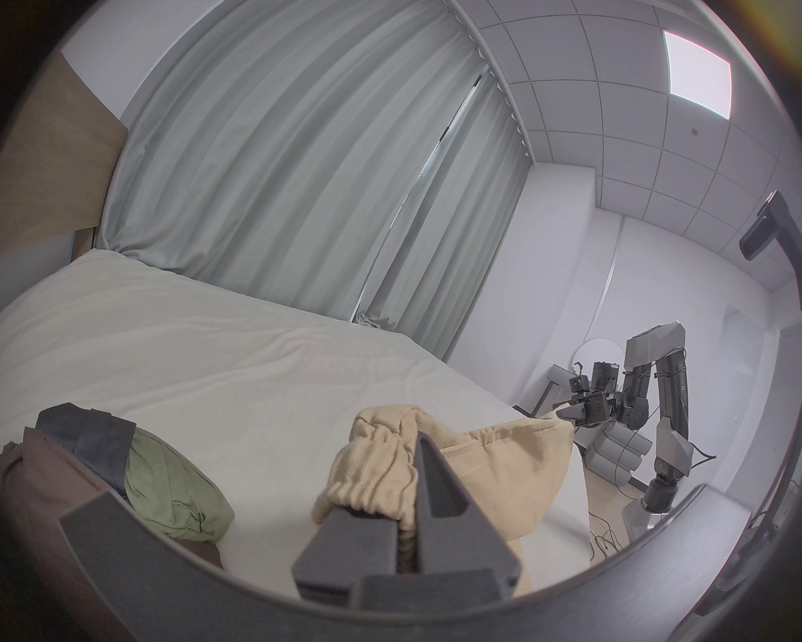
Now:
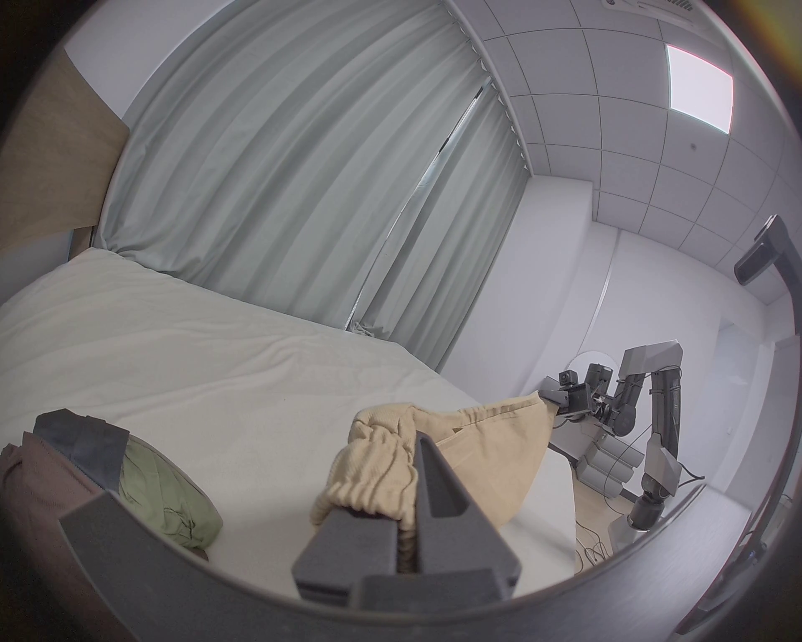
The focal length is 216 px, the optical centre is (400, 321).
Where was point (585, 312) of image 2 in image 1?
[590, 300]
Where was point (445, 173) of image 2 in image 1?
[447, 162]
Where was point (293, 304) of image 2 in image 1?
[298, 298]
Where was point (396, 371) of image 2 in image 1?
[404, 361]
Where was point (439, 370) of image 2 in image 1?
[446, 359]
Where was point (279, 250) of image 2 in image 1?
[282, 243]
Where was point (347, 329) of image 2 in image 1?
[353, 320]
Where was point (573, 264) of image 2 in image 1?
[577, 252]
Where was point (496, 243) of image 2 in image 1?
[500, 231]
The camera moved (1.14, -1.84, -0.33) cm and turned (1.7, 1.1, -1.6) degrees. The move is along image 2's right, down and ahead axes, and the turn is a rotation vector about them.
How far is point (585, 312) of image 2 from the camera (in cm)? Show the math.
In image 1: (590, 300)
Lens distortion: too large to triangulate
Depth by eye ~ 200.1 cm
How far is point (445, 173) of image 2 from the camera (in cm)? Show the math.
In image 1: (447, 162)
Lens distortion: too large to triangulate
Depth by eye ~ 136.9 cm
